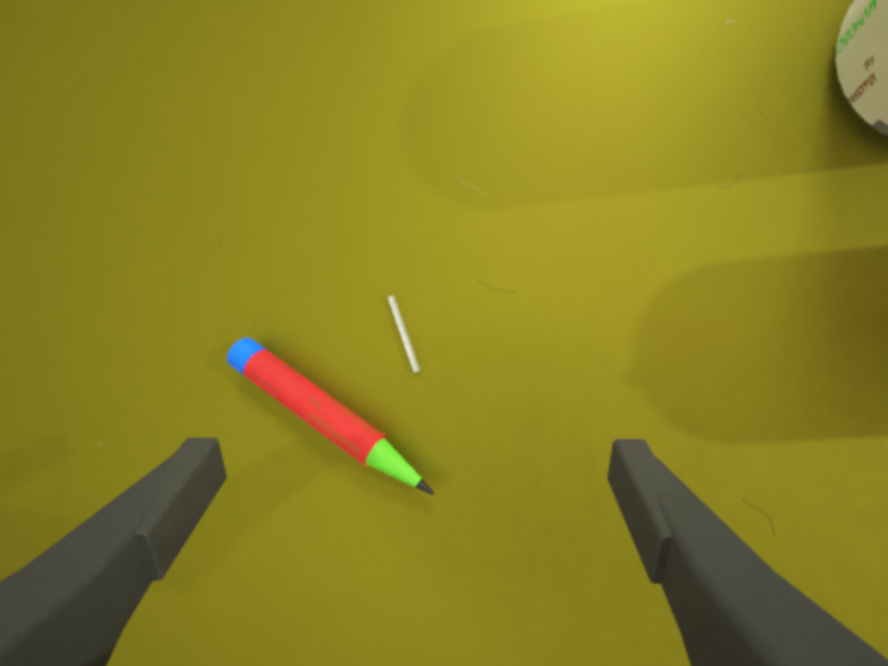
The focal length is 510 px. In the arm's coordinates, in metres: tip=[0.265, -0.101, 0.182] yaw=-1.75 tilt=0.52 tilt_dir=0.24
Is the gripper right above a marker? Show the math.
Marker: pixel (321, 411)
Going straight down, the gripper lands at: (478, 426)
Error right in the picture ≈ -0.065 m
Error up in the picture ≈ 0.006 m
Picture right, in the arm's axes = (cos(yaw), sin(yaw)) = (cos(-1.75), sin(-1.75)) = (-0.178, -0.984)
Picture up, in the arm's axes = (-sin(yaw), cos(yaw)) = (0.984, -0.178)
Move = error right * picture right + error up * picture up = -0.065 * (-0.178, -0.984) + 0.006 * (0.984, -0.178) = (0.017, 0.063) m
Goal = tip + move = (0.265, -0.101) + (0.017, 0.063) = (0.282, -0.038) m
Distance to move = sqrt(0.017^2 + 0.063^2) = 0.065 m
Lined up (within 0.02 m)? 0.065 >= 0.02, so no
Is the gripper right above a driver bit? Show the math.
Driver bit: pixel (403, 333)
Going straight down, the gripper lands at: (478, 426)
Error right in the picture ≈ -0.033 m
Error up in the picture ≈ 0.040 m
Picture right, in the arm's axes = (cos(yaw), sin(yaw)) = (cos(-1.75), sin(-1.75)) = (-0.178, -0.984)
Picture up, in the arm's axes = (-sin(yaw), cos(yaw)) = (0.984, -0.178)
Move = error right * picture right + error up * picture up = -0.033 * (-0.178, -0.984) + 0.040 * (0.984, -0.178) = (0.045, 0.025) m
Goal = tip + move = (0.265, -0.101) + (0.045, 0.025) = (0.310, -0.076) m
Distance to move = sqrt(0.045^2 + 0.025^2) = 0.051 m
Lined up (within 0.02 m)? 0.051 >= 0.02, so no
